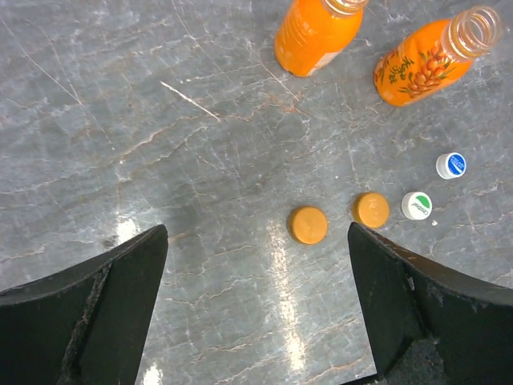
Q1. Does the orange cap @ (307, 220) lie on the left-hand or right-hand side of the gripper? Answer in a sentence.
A1. Pretty sure it's right.

Q2. In gripper-forward terms, how far away is the orange cap @ (307, 220) from the tips? No need to be exact. Tell me briefly.
A2. About 102 millimeters along the axis.

Q3. Along the gripper's forward direction, how far do the fingertips have left to the orange juice bottle @ (435, 55)? No need to be exact. Tell me briefly.
A3. 196 millimeters more.

Q4. Test item: indicate whether the orange juice bottle @ (435, 55) is located left or right of the gripper. Tell me briefly.
A4. The orange juice bottle @ (435, 55)? right.

